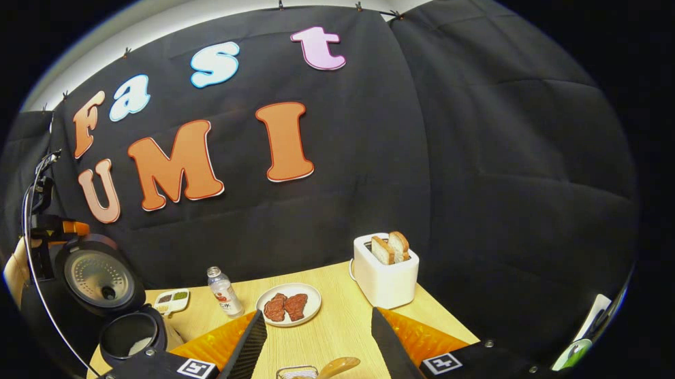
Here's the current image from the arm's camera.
depth of the spot at column 330, row 140	29 inches
camera depth of the spot at column 167, row 98	22 inches
the spot at column 299, row 171 to the spot at column 207, row 86 dist	20 inches
